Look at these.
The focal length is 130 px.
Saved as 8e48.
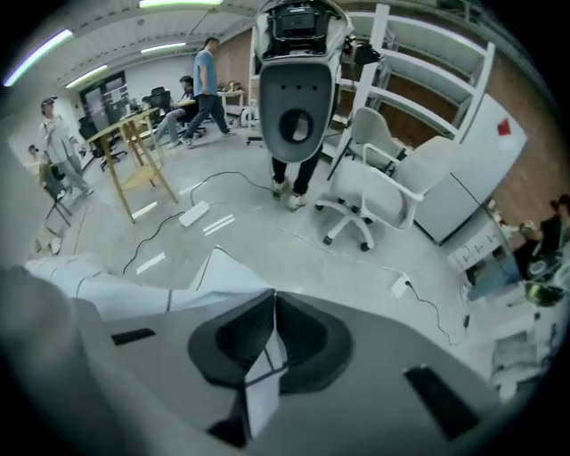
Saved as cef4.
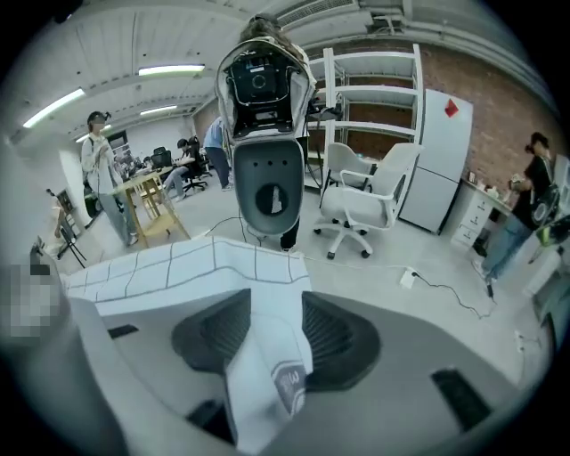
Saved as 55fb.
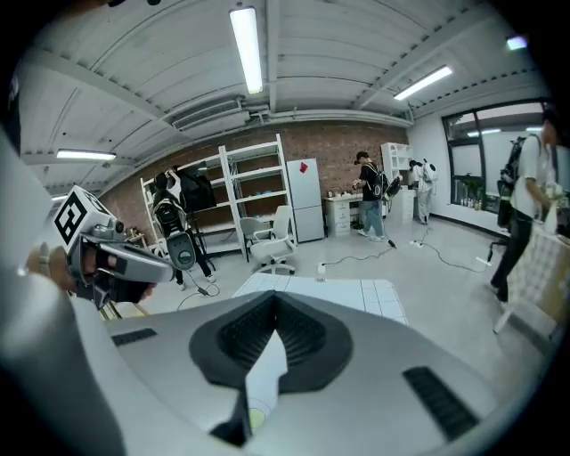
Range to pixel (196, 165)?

Estimated at 1.751 meters.

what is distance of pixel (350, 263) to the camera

Maybe 1.595 meters.

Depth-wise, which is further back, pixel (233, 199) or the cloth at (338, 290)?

Pixel (233, 199) is further away.

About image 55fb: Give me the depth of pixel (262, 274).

About 0.642 meters from the camera.

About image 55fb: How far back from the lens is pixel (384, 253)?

It's 1.609 meters away.

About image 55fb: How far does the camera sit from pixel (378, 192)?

Depth: 1.685 meters.

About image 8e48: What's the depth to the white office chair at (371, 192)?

Its depth is about 0.525 meters.

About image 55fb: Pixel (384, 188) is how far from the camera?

Close to 1.687 meters.

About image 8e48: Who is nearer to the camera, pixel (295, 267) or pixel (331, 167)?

Pixel (295, 267), it seems.

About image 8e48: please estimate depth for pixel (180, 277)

Its depth is about 0.620 meters.

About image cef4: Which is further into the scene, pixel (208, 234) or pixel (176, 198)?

It would be pixel (176, 198).

